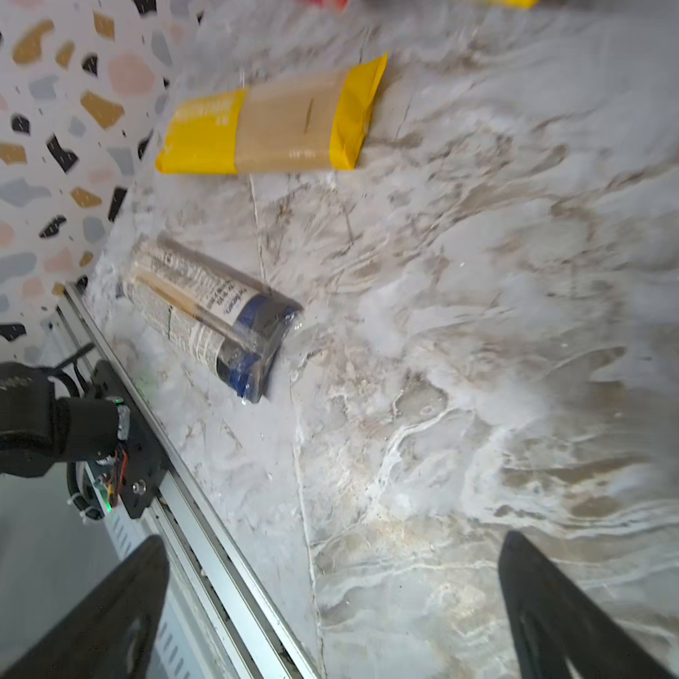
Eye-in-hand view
Query: In the image, to point at the yellow-ended pack at 295,123, up or down for the end effector?
Result: up
Query: The yellow-ended pack at 295,123 is how far from the camera? (Unit: millimeters) Just the number.
Result: 331
Query: Does reaching the yellow-ended pack at 295,123 mean moving the hand left or right?
Result: left
